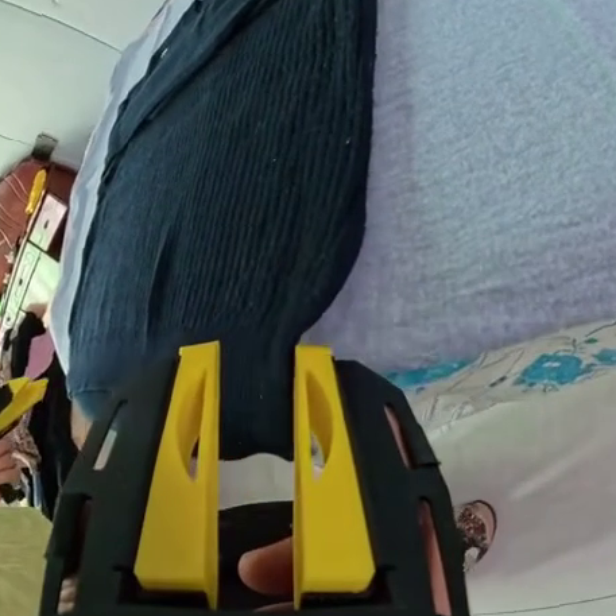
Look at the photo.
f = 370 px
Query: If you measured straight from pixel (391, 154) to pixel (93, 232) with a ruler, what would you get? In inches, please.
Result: I get 22 in.
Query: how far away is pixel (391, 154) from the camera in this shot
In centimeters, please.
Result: Somewhere near 20 cm.
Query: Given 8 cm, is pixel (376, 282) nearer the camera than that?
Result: no
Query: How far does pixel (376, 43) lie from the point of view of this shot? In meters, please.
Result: About 0.23 m from the camera.
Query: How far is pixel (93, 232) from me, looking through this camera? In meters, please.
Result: About 0.59 m.
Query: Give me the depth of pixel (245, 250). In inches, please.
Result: I'd say 10 in.
